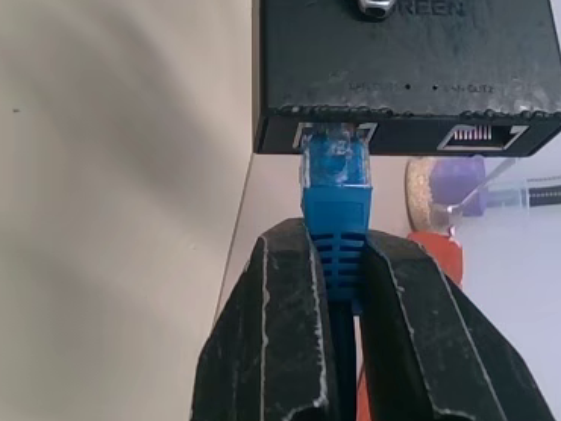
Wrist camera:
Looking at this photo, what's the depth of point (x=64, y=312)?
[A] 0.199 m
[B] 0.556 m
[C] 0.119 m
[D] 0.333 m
A
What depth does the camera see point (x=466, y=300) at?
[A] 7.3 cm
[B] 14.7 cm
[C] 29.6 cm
A
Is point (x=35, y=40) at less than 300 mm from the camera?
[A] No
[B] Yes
B
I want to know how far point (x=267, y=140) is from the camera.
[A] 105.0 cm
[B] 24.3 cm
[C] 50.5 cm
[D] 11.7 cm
D
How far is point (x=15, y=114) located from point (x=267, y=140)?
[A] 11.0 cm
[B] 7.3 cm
A
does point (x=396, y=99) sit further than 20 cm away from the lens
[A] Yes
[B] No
B
